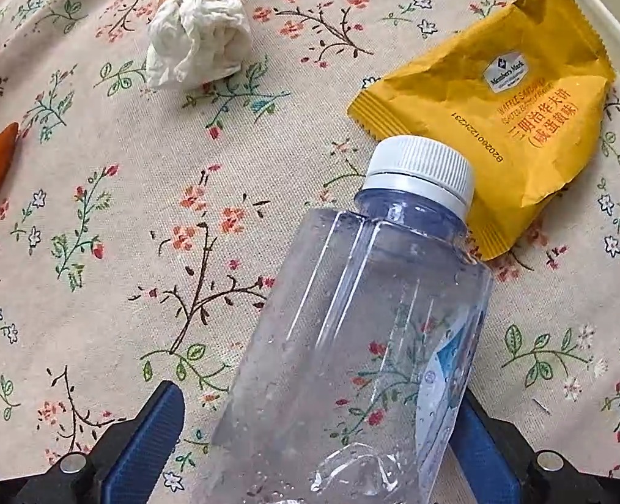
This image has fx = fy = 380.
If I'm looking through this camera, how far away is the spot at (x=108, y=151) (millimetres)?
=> About 140 millimetres from the camera.
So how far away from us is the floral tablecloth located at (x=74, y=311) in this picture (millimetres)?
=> About 130 millimetres.
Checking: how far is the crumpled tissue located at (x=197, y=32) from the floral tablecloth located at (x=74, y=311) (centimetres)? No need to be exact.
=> The distance is about 12 centimetres.
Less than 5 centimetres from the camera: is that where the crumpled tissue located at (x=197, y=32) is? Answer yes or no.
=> no
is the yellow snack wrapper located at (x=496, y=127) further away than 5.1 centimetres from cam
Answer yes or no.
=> yes
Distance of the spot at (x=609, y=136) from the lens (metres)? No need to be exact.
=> It's about 0.13 metres away.
